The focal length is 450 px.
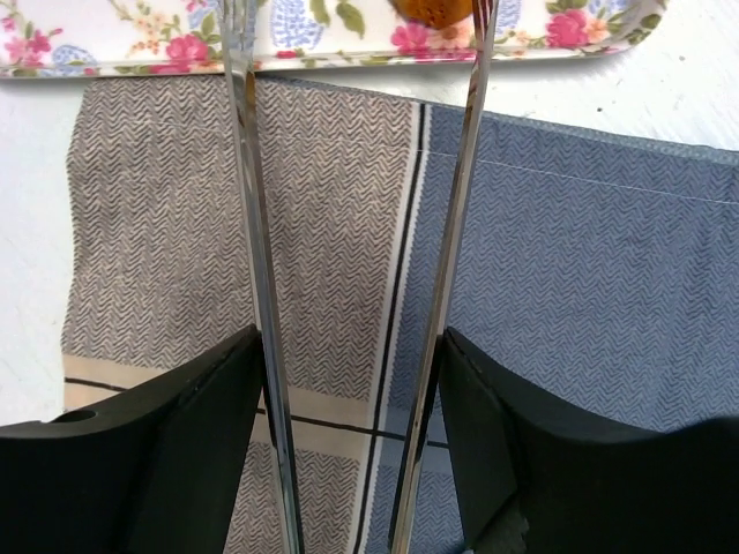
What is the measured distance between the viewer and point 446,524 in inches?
8.13

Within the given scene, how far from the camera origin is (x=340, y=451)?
20.6 cm

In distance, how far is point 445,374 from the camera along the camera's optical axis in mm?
134

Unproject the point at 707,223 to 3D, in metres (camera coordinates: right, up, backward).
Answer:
(0.142, 0.025, -0.188)

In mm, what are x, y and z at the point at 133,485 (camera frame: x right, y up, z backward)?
(-35, -30, -67)

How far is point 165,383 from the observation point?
0.306 feet

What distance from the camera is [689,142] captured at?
7.31 inches

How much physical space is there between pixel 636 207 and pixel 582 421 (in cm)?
15.0

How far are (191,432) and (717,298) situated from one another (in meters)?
0.210

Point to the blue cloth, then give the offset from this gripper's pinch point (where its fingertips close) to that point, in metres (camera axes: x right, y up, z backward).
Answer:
(577, 254), offset (0.095, 0.029, -0.043)

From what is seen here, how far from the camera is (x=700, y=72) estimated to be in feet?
0.600

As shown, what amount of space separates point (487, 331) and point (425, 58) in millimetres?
117

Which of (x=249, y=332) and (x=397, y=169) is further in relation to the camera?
(x=397, y=169)

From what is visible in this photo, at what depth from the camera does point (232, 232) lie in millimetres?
199

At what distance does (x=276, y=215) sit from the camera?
0.197 meters

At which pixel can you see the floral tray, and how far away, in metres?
(139, 35), 0.195 metres

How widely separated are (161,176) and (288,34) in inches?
3.25

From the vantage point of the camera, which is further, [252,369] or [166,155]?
[166,155]
